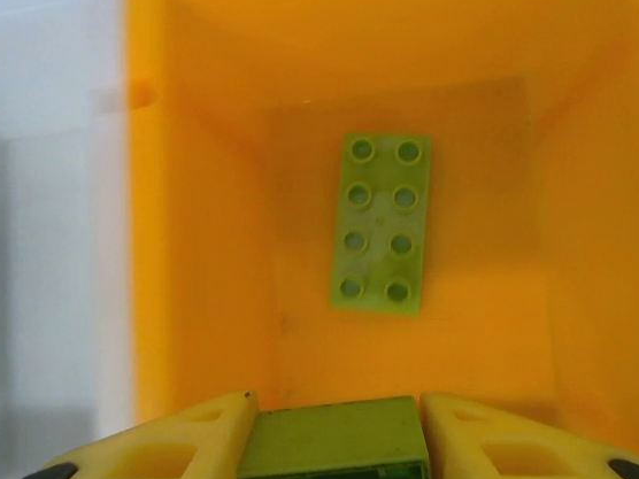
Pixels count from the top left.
> Tell me how far into the scene the point at (266,12) sits, measured from the camera.
A: 5 cm
B: 6 cm
C: 12 cm
D: 9 cm
C
> Tell me how far into the scene the point at (340,254) sits, measured from the camera.
A: 10 cm
B: 16 cm
B
> Tell me how far into the scene the flat brick located at (380,221) sits, measured from the camera.
A: 8 cm
B: 16 cm
C: 30 cm
D: 57 cm
B
> Tell me how far into the scene the held brick located at (332,456) sits, measured from the camera.
A: 7 cm
B: 14 cm
A
